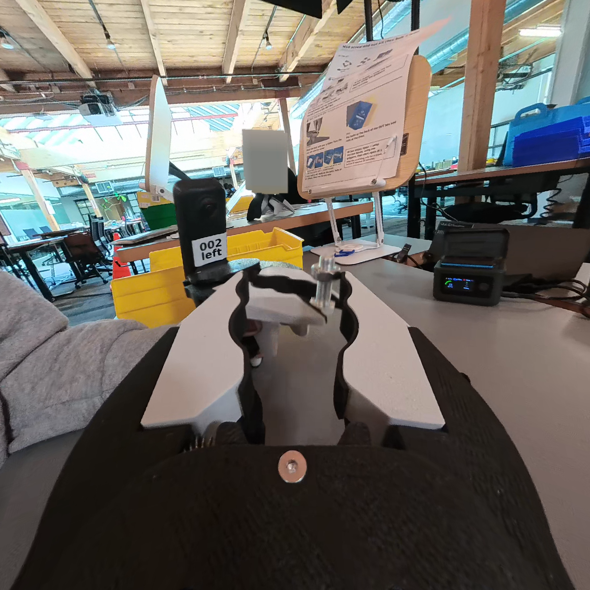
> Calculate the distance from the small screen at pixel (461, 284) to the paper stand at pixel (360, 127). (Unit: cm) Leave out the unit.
43
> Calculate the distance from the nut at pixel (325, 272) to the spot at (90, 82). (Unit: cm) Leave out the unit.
659
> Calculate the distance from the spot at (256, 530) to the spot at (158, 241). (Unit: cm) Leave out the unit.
72
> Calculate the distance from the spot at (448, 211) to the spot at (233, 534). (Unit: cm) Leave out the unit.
278
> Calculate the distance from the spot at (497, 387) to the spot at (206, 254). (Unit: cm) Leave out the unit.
29
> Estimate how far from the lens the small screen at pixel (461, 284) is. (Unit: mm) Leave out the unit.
324
